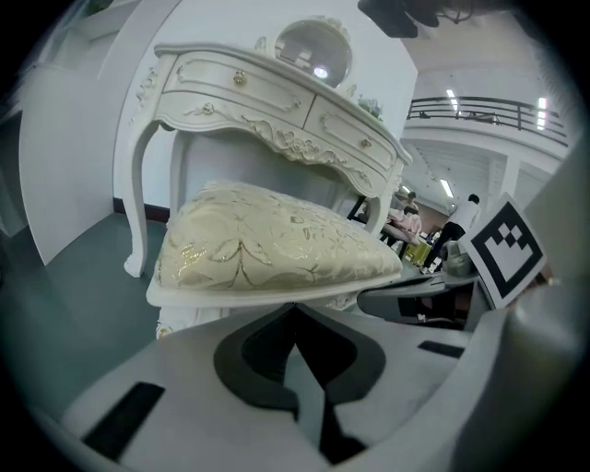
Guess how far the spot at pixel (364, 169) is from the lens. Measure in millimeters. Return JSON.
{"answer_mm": 439}
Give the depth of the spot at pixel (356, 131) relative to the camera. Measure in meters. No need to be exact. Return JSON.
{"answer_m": 0.37}
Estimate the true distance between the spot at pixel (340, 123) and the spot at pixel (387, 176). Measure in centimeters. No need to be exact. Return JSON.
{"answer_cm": 29}
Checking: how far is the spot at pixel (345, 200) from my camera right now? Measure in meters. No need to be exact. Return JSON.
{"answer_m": 0.86}
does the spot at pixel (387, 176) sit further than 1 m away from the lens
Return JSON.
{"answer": false}
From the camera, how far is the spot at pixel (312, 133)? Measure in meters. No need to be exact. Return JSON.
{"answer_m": 0.35}
